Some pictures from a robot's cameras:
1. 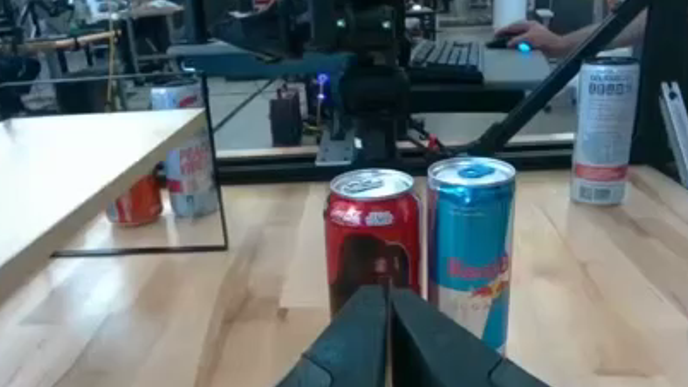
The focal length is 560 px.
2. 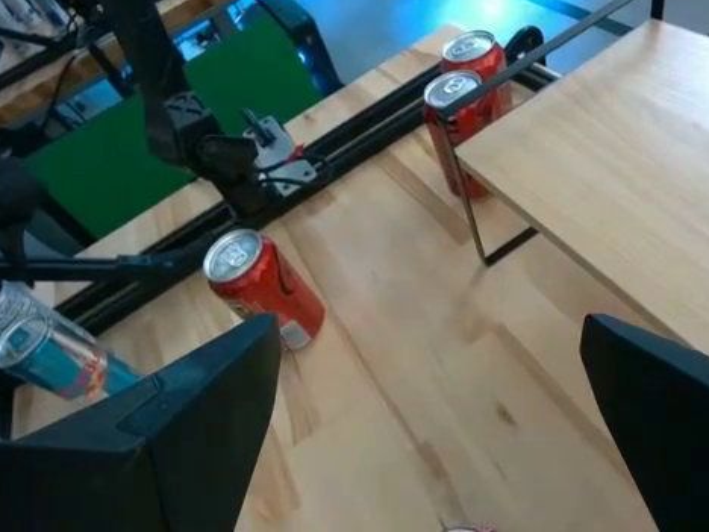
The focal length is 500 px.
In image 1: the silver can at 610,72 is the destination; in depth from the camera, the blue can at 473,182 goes farther
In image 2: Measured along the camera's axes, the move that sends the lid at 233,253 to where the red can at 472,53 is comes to 21.0 cm to the right, 19.7 cm up and 7.1 cm forward.
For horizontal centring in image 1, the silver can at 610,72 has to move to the left.
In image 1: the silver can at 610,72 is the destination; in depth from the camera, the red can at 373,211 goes farther
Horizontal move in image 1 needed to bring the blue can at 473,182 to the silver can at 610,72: right.
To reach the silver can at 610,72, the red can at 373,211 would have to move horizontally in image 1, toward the right.
